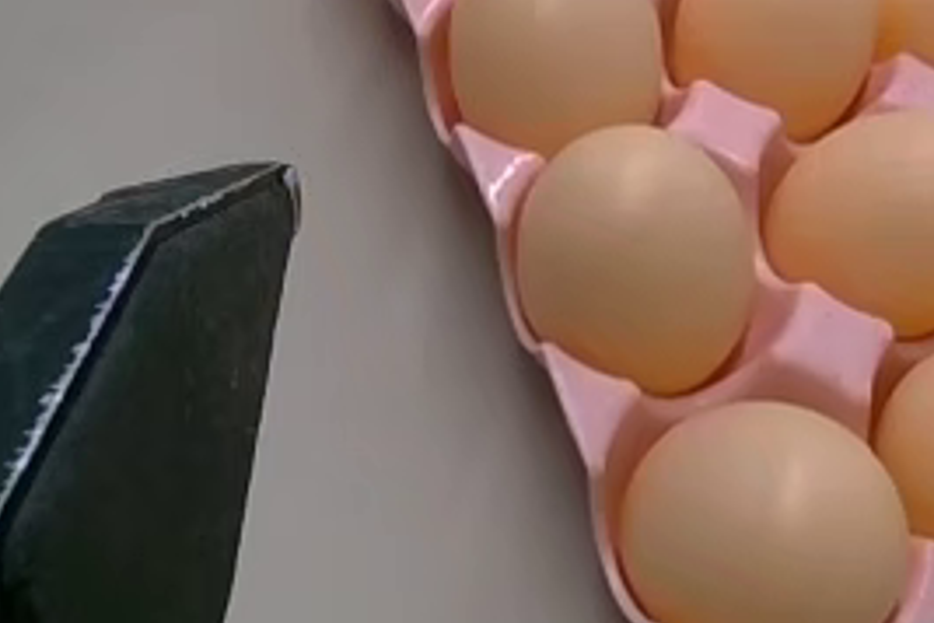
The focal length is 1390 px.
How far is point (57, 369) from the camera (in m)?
0.065
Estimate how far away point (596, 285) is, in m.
0.216
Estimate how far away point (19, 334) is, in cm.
6.8
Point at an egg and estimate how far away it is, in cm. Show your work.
Pixel: (760, 526)
Opposite edges: (634, 470), (897, 602)
Size in the image = sqrt((897 - 634)**2 + (602 - 470)**2) = 294 px
Actual size ~ 4.2 cm
Distance = focal length * actual size / size in the image = 1390 * 4.2 / 294 = 19.9 cm
